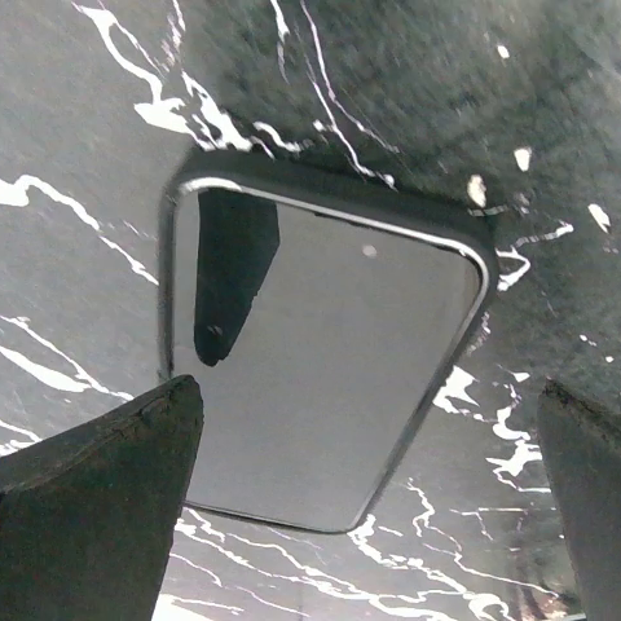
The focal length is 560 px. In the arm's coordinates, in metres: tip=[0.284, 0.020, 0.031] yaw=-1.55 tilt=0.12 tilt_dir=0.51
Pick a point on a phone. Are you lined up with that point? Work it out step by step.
Phone: at (327, 278)
Where the gripper would land: (368, 373)
Error right in the image ≈ -0.008 m
Error up in the image ≈ 0.035 m
Image right, in the arm's axes = (cos(yaw), sin(yaw)) = (cos(-1.55), sin(-1.55)) = (0.021, -1.000)
Image up, in the arm's axes = (-sin(yaw), cos(yaw)) = (1.000, 0.021)
Move = error right · image right + error up · image up = -0.008 · (0.021, -1.000) + 0.035 · (1.000, 0.021) = (0.035, 0.009) m
Target = tip + move = (0.284, 0.020) + (0.035, 0.009) = (0.319, 0.029) m
Length of the move = √(0.035² + 0.009²) = 0.036 m
Lined up (within 0.02 m)? 0.036 ≥ 0.02, so no
